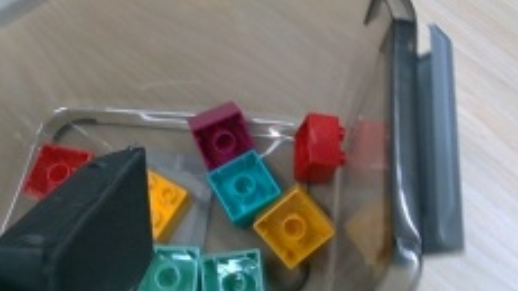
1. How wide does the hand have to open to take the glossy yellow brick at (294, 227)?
34 mm
